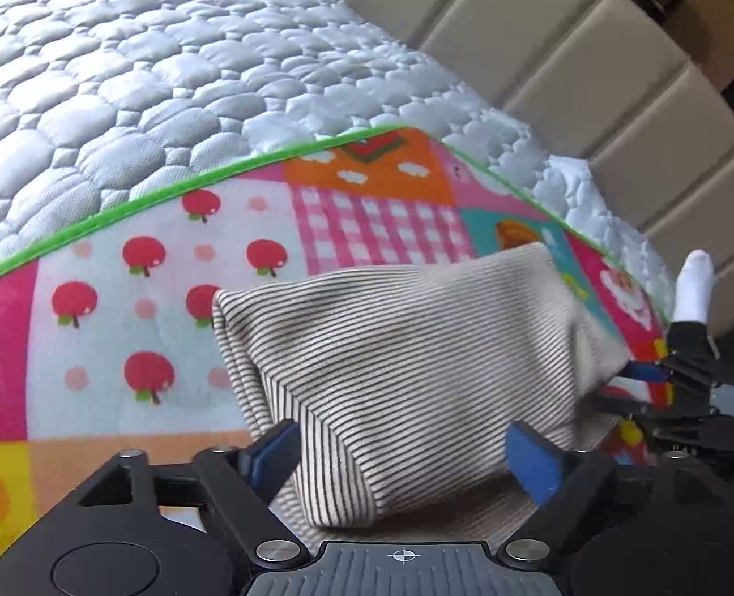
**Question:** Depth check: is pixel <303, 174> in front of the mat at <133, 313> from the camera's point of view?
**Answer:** no

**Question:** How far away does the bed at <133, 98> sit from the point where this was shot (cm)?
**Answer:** 31.9cm

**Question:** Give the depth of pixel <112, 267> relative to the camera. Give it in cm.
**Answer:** 23.1cm

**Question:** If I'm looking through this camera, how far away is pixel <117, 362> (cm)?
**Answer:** 20.2cm

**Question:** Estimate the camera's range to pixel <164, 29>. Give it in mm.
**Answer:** 396mm

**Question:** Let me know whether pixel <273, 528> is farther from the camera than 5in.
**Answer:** no

